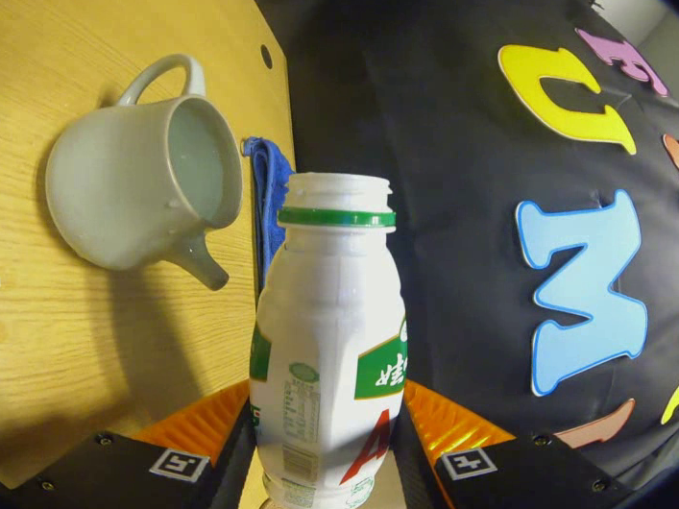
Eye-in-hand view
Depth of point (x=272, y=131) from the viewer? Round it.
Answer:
43 cm
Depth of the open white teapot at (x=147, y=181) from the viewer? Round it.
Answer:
8 cm
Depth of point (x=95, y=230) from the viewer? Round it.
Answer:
9 cm
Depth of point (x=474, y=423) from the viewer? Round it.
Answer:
9 cm
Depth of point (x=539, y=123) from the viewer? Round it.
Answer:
43 cm
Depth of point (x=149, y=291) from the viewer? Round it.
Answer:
15 cm
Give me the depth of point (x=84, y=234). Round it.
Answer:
9 cm
